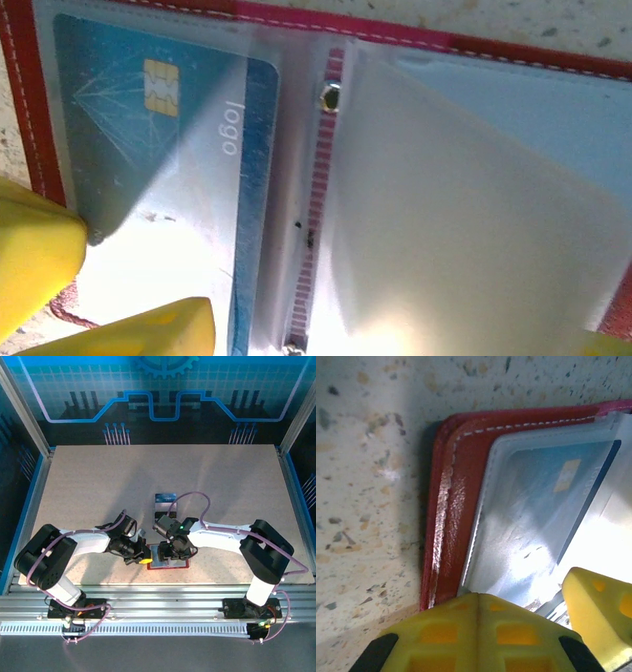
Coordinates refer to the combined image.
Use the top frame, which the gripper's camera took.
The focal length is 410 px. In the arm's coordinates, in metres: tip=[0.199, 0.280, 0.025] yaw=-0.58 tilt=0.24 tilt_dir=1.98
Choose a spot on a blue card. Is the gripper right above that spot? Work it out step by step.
Blue card: pixel (162, 152)
Spot straight below the gripper: (336, 287)
Offset right in the image ≈ -0.042 m
Offset up in the image ≈ 0.035 m
Image right, in the arm's axes = (cos(yaw), sin(yaw)) = (cos(-0.58), sin(-0.58)) = (0.836, -0.548)
Image up, in the arm's axes = (-sin(yaw), cos(yaw)) = (0.548, 0.836)
Move = offset right * image right + offset up * image up = -0.042 * (0.836, -0.548) + 0.035 * (0.548, 0.836) = (-0.016, 0.052) m
Goal = tip + move = (0.199, 0.280) + (-0.016, 0.052) = (0.183, 0.332) m
Length of the move = sqrt((-0.016)^2 + 0.052^2) = 0.054 m
Lined up (within 0.02 m)? 0.054 >= 0.02, so no
